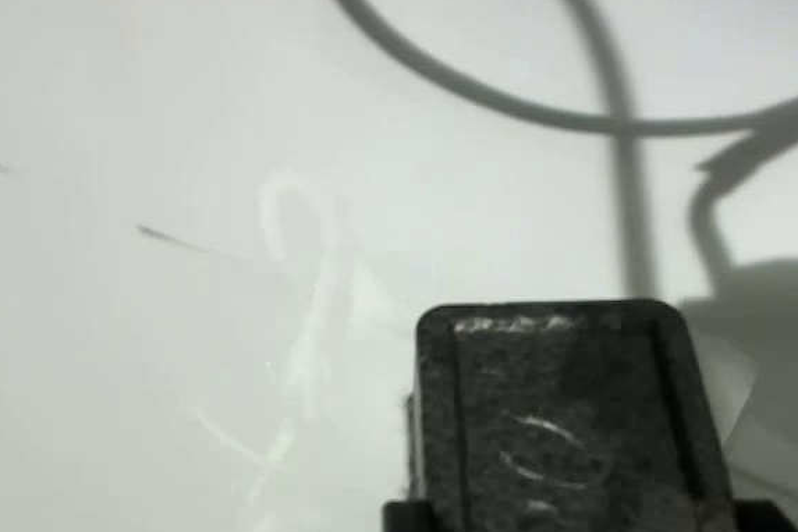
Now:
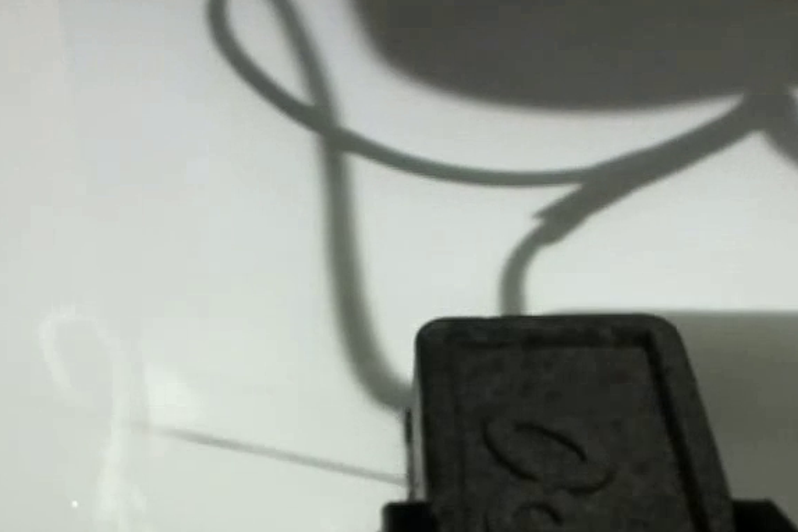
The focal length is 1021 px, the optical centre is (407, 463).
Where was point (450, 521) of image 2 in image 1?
on the gripper
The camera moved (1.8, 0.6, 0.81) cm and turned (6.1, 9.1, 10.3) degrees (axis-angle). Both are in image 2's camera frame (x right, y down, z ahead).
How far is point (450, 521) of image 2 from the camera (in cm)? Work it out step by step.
In image 1: it moves with the camera, so can't triangulate
Estimated depth ≈ 15.4 cm
